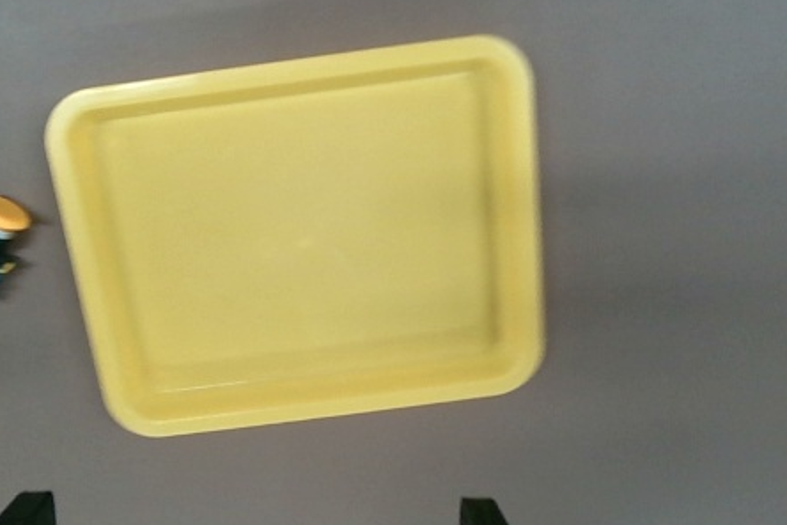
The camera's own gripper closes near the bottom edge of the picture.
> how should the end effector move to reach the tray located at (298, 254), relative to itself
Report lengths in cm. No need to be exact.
right by 0 cm, then up by 2 cm, then forward by 36 cm
